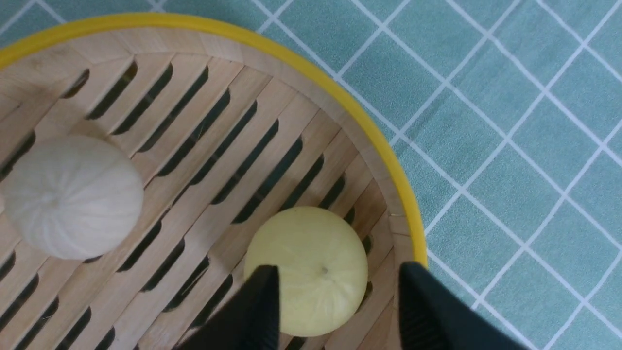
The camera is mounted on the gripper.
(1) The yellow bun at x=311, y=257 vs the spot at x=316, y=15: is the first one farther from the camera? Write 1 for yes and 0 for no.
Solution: 0
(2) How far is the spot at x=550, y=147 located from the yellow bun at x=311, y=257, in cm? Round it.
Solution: 17cm
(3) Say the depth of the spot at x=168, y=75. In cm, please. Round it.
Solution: 21cm
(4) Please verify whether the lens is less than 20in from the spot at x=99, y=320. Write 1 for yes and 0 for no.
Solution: 1
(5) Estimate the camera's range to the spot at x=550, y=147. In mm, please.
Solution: 259mm
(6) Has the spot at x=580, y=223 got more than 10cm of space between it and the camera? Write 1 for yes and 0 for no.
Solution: 1
